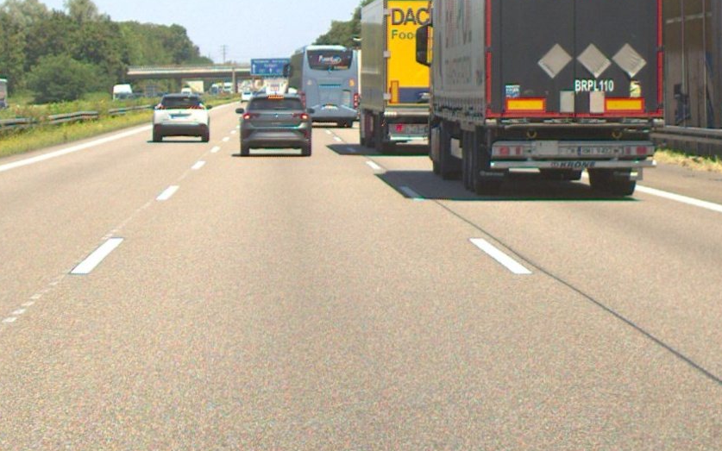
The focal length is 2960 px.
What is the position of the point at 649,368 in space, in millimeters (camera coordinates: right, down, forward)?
(1619, 799, 16665)

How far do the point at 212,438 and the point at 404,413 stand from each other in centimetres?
134

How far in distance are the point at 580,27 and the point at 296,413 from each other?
27065 millimetres

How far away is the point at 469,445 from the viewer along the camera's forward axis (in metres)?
13.0

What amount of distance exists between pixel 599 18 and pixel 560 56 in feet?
2.45

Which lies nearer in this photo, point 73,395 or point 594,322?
point 73,395

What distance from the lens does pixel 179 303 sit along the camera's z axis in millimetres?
21681

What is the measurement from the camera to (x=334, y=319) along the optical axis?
2020cm

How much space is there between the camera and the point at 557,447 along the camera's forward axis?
42.2ft

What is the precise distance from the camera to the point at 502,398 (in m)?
15.0

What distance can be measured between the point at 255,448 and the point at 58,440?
0.94 metres

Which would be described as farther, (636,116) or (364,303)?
(636,116)

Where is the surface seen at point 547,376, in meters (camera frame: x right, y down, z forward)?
(1.01, 0.82, 16.19)

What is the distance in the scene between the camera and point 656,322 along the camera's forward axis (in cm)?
1986

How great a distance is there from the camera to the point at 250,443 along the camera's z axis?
1307cm

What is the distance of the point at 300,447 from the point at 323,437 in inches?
18.6

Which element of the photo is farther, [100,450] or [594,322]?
[594,322]

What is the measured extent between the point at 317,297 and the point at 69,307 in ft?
6.78

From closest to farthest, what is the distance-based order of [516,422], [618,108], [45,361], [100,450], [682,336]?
[100,450], [516,422], [45,361], [682,336], [618,108]

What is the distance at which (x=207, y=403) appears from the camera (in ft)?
48.4

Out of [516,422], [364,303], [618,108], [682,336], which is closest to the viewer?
[516,422]

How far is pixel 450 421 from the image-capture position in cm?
1392

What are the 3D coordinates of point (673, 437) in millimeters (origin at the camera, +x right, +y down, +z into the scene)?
(1399, 944, 13332)
